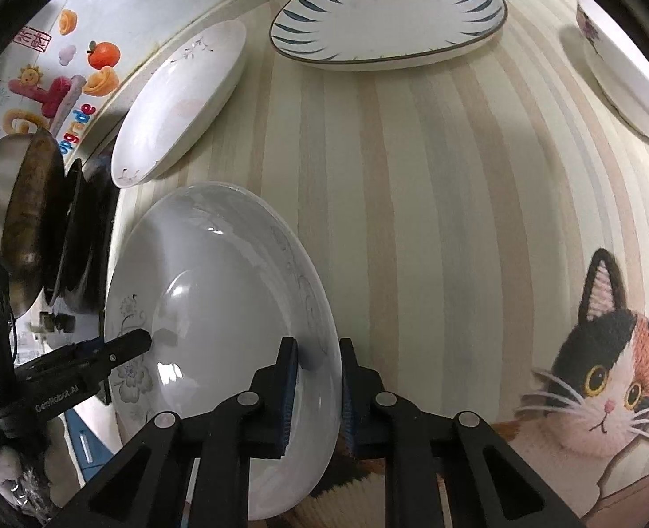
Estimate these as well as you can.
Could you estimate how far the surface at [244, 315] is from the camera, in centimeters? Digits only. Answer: 14.1
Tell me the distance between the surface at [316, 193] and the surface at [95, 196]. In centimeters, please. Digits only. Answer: 33.5
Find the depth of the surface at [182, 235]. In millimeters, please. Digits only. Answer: 155
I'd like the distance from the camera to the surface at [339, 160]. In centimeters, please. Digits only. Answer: 14.0
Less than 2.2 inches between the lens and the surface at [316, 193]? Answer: No
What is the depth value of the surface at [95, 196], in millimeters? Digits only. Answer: 266
